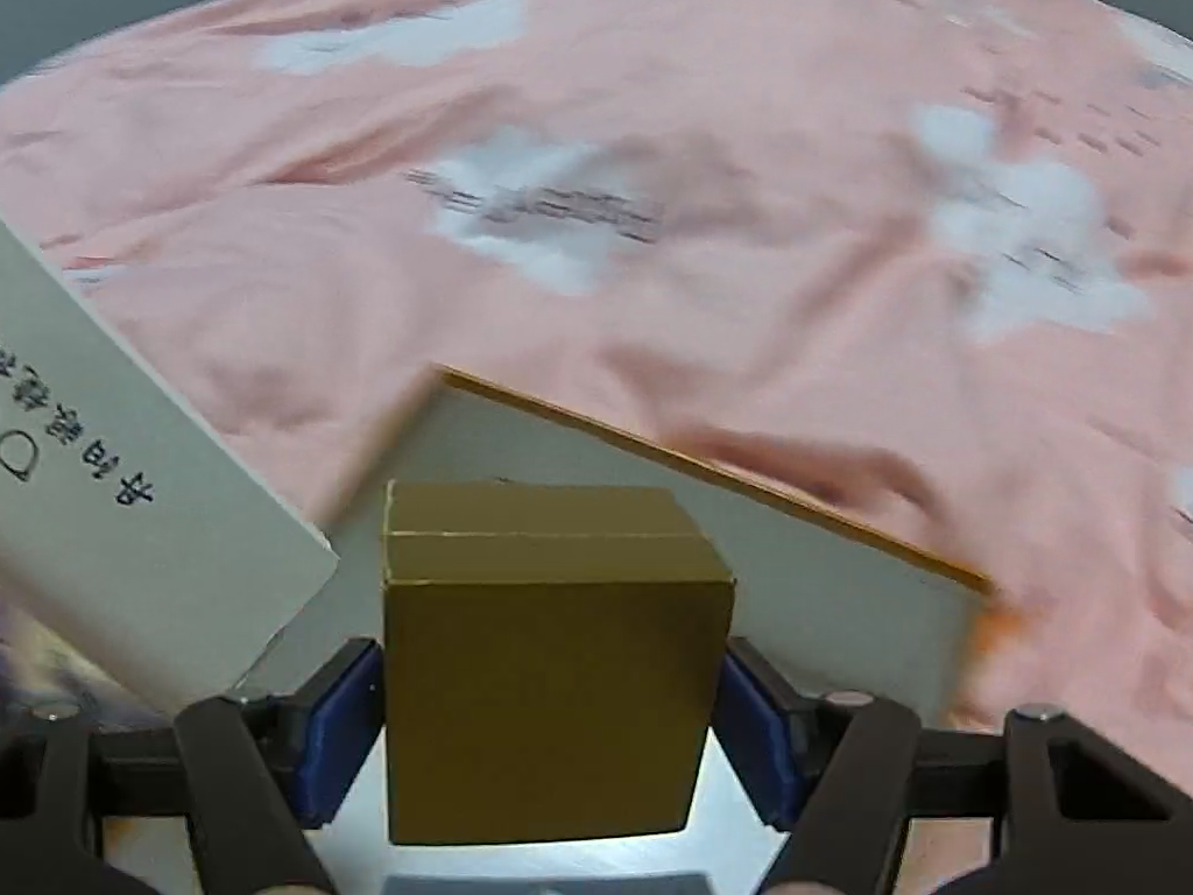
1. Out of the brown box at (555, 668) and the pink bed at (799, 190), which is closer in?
The brown box
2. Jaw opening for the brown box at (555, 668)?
4.5 centimetres
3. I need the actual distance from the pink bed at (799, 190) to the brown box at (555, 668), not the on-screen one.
38.3 centimetres
